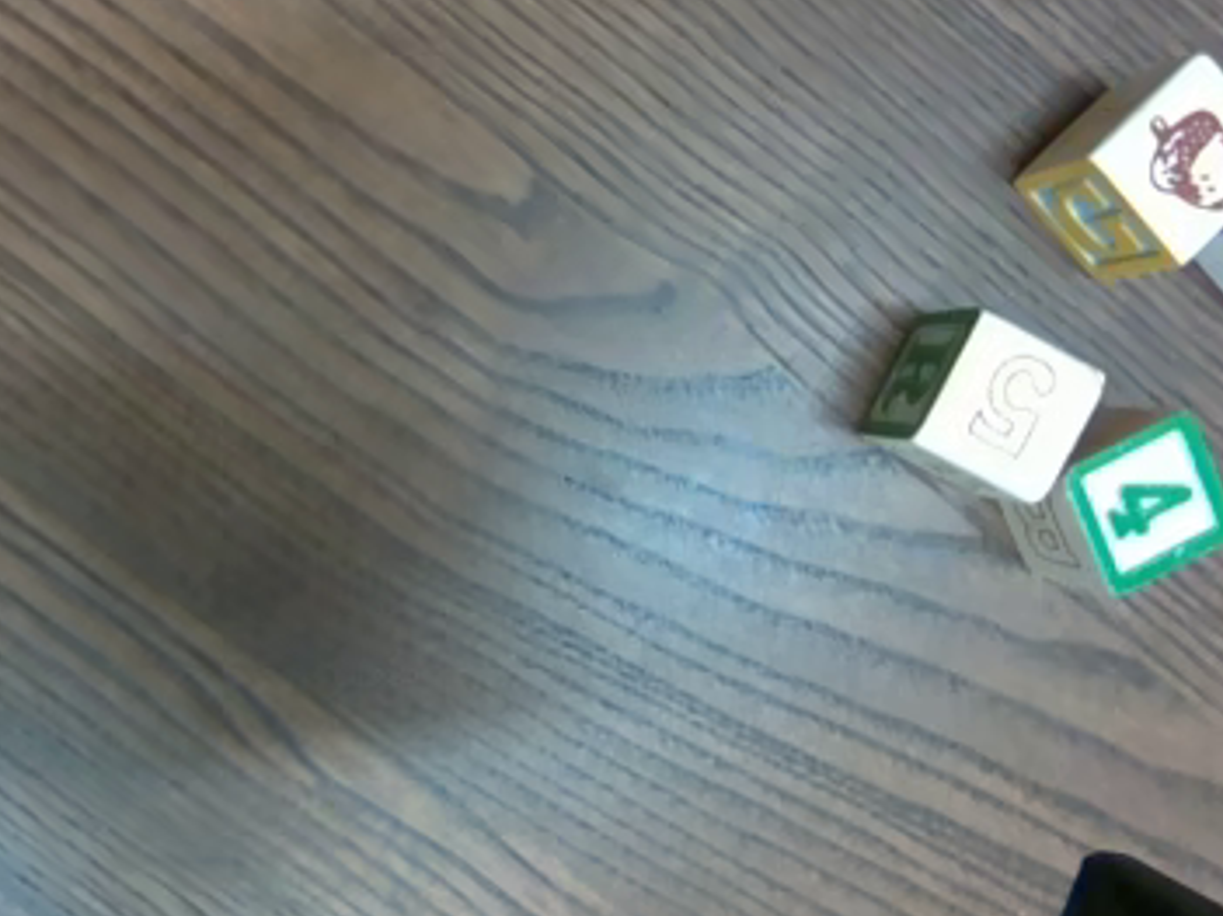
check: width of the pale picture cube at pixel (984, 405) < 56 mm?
Yes.

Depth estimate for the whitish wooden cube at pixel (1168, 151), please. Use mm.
222

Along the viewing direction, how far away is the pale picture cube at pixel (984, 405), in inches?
8.9

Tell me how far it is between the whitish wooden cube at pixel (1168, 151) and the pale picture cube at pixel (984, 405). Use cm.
6.2

